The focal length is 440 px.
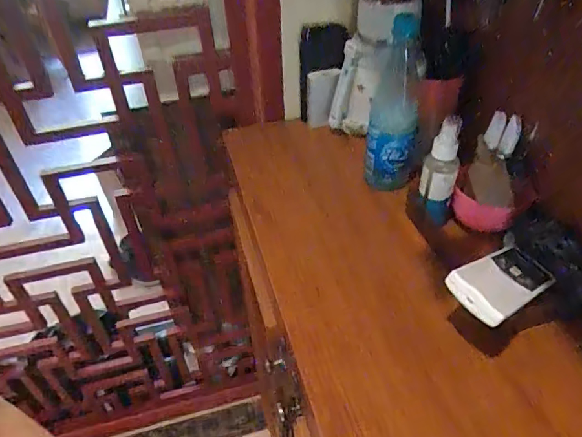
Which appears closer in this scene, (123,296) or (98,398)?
(123,296)

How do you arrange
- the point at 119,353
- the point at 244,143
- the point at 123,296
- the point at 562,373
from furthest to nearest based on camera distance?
the point at 119,353 > the point at 123,296 > the point at 244,143 > the point at 562,373

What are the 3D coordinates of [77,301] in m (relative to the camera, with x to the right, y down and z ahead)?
(-0.478, 0.187, 0.999)

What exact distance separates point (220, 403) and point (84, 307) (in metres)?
0.586

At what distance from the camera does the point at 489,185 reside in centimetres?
52.4

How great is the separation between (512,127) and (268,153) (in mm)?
378

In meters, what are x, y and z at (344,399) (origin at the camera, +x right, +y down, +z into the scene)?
(0.067, 0.227, 0.559)

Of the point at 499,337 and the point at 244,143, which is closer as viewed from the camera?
the point at 499,337

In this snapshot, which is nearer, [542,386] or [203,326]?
[542,386]

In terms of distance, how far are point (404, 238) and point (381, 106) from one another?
177mm

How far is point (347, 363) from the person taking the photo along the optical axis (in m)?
0.558

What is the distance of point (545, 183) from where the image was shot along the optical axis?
518mm

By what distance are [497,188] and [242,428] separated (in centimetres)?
117.8

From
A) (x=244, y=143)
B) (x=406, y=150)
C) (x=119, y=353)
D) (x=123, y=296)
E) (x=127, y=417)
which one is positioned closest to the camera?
(x=406, y=150)

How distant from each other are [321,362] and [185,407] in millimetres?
970

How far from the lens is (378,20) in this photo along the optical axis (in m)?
0.652

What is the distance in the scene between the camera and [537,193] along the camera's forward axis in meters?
0.521

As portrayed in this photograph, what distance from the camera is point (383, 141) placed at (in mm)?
599

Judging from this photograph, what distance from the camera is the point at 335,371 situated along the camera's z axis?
562 mm

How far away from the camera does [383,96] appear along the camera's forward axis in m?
0.589

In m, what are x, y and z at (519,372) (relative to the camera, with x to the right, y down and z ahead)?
(0.241, 0.163, 0.469)

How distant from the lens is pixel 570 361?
445 millimetres

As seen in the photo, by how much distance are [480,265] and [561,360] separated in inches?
5.19
